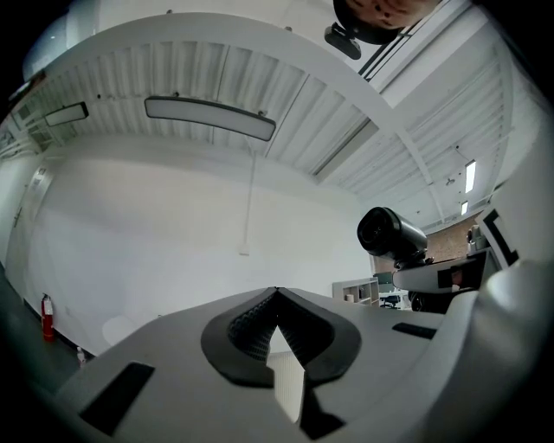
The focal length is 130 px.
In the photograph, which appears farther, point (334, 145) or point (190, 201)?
point (334, 145)

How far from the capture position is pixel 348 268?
147.2 cm

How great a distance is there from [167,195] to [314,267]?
1.589m

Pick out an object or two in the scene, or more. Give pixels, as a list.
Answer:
- hair dryer (389, 233)

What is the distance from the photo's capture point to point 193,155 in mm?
1192

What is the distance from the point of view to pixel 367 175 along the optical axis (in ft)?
5.237

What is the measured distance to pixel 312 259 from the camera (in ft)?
4.323

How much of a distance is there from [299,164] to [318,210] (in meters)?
0.685

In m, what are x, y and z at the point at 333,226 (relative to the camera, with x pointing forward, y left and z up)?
(1.611, -0.731, -0.045)

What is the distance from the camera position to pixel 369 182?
1.732m

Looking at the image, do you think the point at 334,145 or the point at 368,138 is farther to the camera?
the point at 334,145

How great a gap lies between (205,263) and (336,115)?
1794mm

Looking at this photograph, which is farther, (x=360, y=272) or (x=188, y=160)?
(x=360, y=272)

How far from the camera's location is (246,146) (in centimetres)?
143.9

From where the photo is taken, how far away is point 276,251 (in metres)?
1.195

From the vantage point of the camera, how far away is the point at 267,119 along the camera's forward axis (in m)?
0.872

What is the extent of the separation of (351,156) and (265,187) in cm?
100.2

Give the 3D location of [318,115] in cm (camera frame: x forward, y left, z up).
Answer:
(104.0, -40.1, 105.6)
